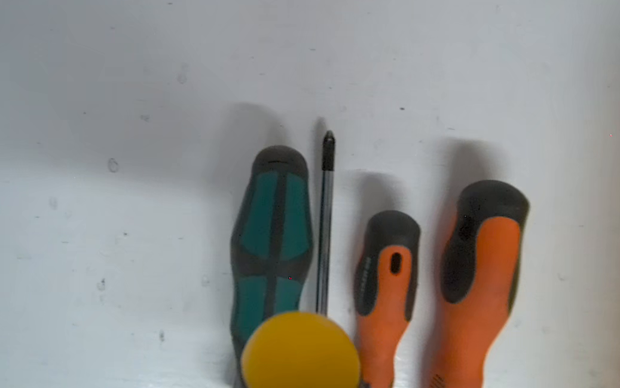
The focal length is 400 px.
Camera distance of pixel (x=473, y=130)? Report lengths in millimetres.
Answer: Roughly 180 millimetres.
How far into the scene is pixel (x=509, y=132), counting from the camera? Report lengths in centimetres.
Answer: Roughly 18.2 centimetres.
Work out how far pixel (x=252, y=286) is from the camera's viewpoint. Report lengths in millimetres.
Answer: Roughly 146 millimetres.
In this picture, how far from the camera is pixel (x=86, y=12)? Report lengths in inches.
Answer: Roughly 6.2 inches.
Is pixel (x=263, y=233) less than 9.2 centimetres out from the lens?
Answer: Nope.
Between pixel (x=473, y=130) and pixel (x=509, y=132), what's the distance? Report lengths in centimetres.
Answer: Roughly 1.7 centimetres.
